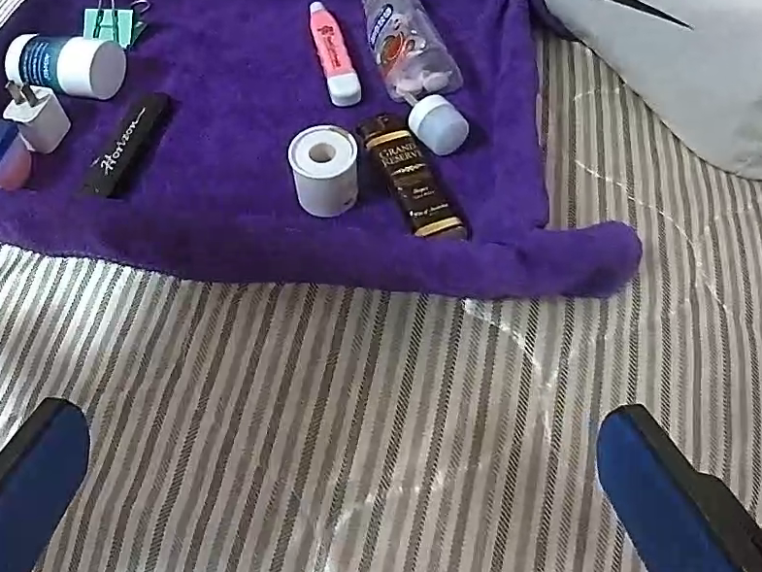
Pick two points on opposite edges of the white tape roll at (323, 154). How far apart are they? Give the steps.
Real size ≈ 2.7 cm
Edge pixels: (293, 171), (356, 171)
Size in pixels = 356 - 293 = 63 px
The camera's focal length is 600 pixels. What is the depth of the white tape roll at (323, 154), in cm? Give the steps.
Depth = focal length * real size / size in pixels = 600 * 2.7 / 63 = 25.7 cm
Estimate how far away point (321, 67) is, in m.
0.332
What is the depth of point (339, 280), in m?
0.252
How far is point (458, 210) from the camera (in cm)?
27.1
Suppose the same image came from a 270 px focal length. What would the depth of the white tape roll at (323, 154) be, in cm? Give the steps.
Depth = focal length * real size / size in pixels = 270 * 2.7 / 63 = 11.6 cm
